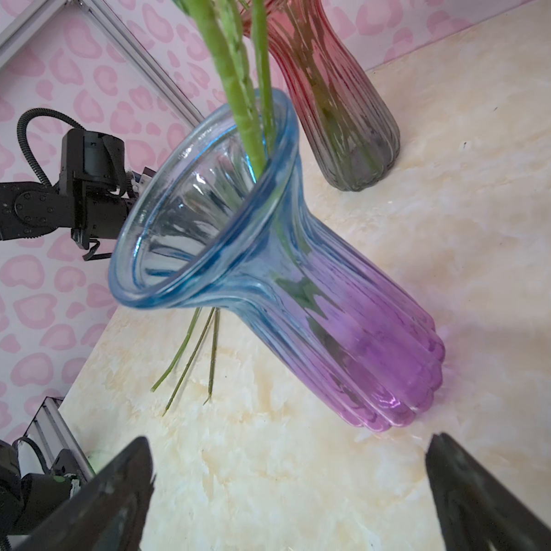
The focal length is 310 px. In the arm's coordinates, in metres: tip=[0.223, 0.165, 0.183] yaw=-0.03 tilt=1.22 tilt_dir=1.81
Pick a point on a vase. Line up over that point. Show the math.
Vase: pixel (222, 242)
Where the gripper would land: (438, 495)
Error right in the picture ≈ 0.009 m, ignoring height (the point only appears left of the landing spot because of the viewpoint)
Error up in the picture ≈ 0.045 m
Picture right, in the arm's axes = (cos(yaw), sin(yaw)) = (cos(-0.03), sin(-0.03)) = (1.000, -0.030)
Picture up, in the arm's axes = (-sin(yaw), cos(yaw)) = (0.030, 1.000)
Move = error right × picture right + error up × picture up = 0.009 × (1.000, -0.030) + 0.045 × (0.030, 1.000) = (0.010, 0.045) m
Goal = tip + move = (0.223, 0.165) + (0.010, 0.045) = (0.233, 0.210) m
Length of the move = √(0.010² + 0.045²) = 0.046 m
Lined up before the move (within 0.02 m)? 0.046 ≥ 0.02, so no
